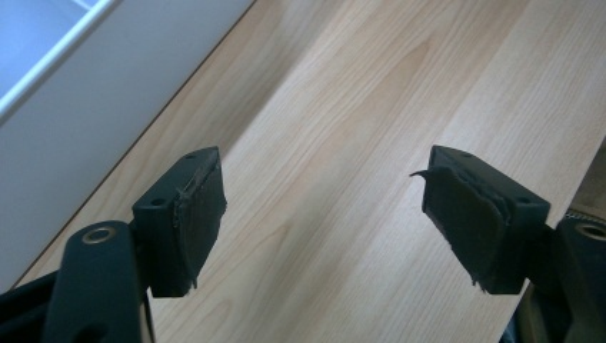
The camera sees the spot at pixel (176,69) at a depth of 160 mm.
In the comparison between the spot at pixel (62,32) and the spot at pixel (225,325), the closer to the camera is the spot at pixel (225,325).
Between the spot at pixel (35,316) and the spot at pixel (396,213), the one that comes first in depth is the spot at pixel (35,316).
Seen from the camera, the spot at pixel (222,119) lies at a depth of 178 mm.
